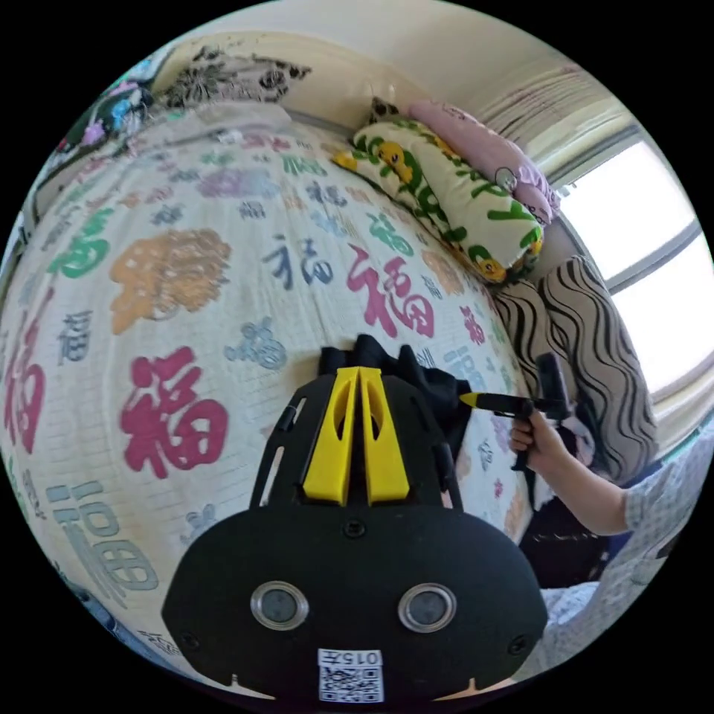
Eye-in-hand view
### How far apart are the point at (261, 413) and the point at (211, 262) in real space, point to point?
18.0 cm.

### How far does the camera sit from the point at (454, 194)?
45.5 cm.

### I'd like to know the distance between the point at (486, 511) and the point at (310, 203).
65.1 cm.

### Can you tell me whether the point at (261, 413) or the point at (310, 203) is closer to the camera?
The point at (261, 413).

